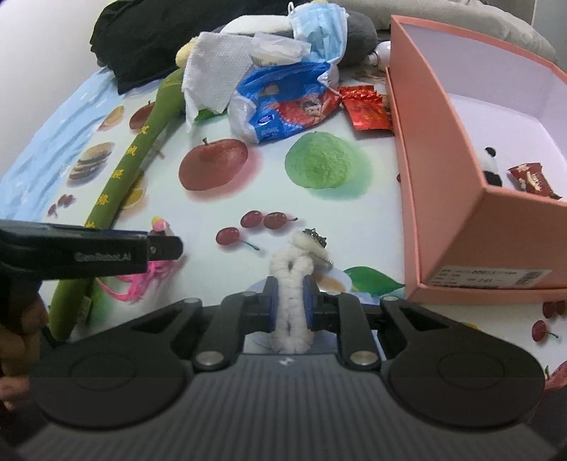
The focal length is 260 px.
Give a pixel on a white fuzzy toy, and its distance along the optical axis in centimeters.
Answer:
[292, 294], 13.3 centimeters

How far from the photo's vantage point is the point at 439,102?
0.411ft

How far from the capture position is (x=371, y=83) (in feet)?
1.19

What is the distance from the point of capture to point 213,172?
0.28m

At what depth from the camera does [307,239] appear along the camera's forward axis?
0.565 ft

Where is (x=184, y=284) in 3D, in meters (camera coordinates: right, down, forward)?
(-0.086, 0.054, 0.202)

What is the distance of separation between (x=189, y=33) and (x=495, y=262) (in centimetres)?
60.6

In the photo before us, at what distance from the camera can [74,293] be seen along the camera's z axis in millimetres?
182

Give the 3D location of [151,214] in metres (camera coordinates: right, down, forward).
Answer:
(-0.144, -0.005, 0.252)

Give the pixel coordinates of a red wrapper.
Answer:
(533, 179)

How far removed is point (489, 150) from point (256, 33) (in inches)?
12.70

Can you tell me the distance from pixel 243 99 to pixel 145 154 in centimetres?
14.0

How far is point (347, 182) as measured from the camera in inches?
9.69

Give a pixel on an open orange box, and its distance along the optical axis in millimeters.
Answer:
[446, 177], 117 millimeters

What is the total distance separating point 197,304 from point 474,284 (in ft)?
0.52

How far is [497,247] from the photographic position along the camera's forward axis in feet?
0.32

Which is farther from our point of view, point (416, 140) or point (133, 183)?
point (133, 183)

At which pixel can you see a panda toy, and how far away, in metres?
(490,166), 0.164 metres

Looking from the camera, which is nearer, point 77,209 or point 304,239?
point 304,239

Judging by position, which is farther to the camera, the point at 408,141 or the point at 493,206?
the point at 408,141

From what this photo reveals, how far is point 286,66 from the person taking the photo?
0.920 feet
